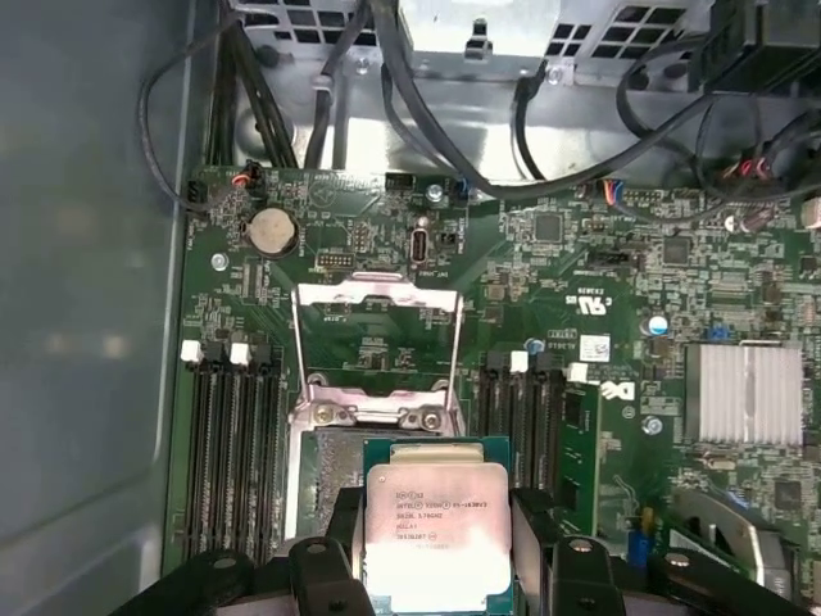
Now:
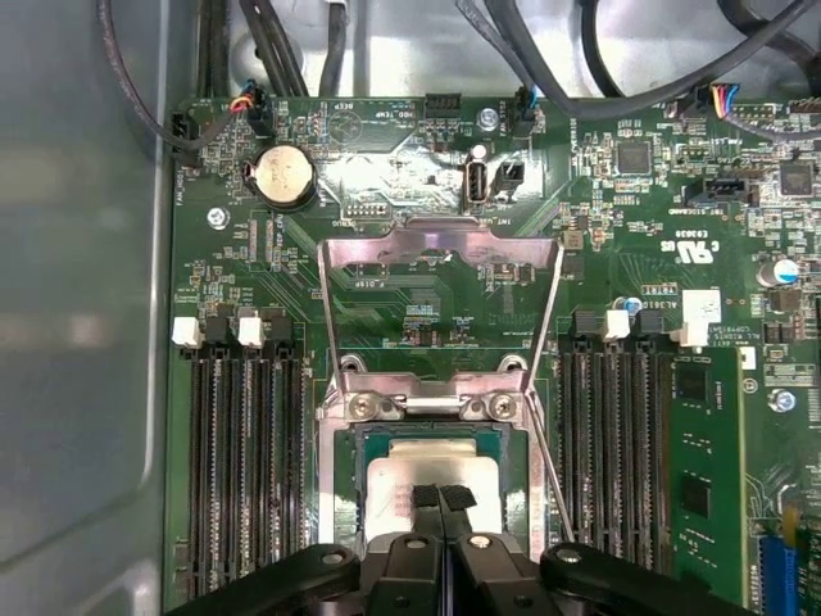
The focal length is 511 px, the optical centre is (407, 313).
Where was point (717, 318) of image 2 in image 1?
[606, 358]
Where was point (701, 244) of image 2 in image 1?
[597, 299]
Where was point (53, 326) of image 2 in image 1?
[97, 349]
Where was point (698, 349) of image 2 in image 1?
[577, 384]
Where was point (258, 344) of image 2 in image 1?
[245, 363]
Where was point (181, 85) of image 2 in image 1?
[195, 151]
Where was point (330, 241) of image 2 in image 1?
[300, 286]
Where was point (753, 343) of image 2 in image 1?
[633, 379]
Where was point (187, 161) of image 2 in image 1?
[198, 216]
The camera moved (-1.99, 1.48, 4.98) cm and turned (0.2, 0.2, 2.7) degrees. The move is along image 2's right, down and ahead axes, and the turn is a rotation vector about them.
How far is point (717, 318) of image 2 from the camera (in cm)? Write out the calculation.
Match in image 1: (606, 358)
Lens distortion: small
Without the rotation = (606, 358) rotated by (-0.2, -0.2, -2.7) degrees = (606, 350)
Shift in x = 606 - 717 = -111 px
Pixels from centre = 606 - 407 = 199 px
Depth = (focal length * move right - pixels from centre * move ahead) / shift = (511 * (-1.99) - 199 * 4.98) / (-111) = (-1016.89 - 991.02) / (-111) = -2007.91 / (-111) = 18.1 cm
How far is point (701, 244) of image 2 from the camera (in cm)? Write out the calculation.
Match in image 1: (597, 299)
Lens distortion: small
Without the rotation = (597, 299) rotated by (-0.2, -0.2, -2.7) degrees = (594, 292)
Shift in x = 594 - 701 = -107 px
Pixels from centre = 594 - 407 = 187 px
Depth = (focal length * move right - pixels from centre * move ahead) / shift = (511 * (-1.99) - 187 * 4.98) / (-107) = (-1016.89 - 931.26) / (-107) = -1948.15 / (-107) = 18.2 cm
